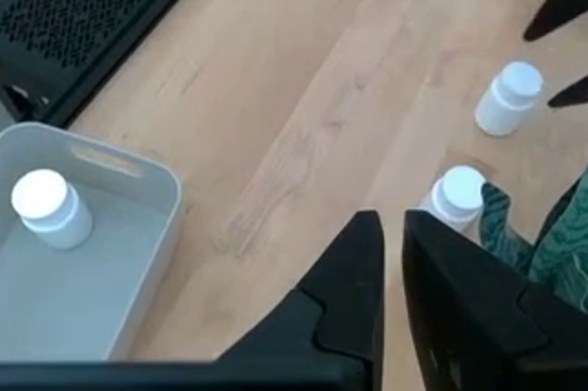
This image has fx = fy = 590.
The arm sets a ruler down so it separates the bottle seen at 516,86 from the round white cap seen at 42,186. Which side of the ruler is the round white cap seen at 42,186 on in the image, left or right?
left
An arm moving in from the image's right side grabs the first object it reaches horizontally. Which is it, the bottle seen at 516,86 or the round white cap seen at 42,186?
the bottle
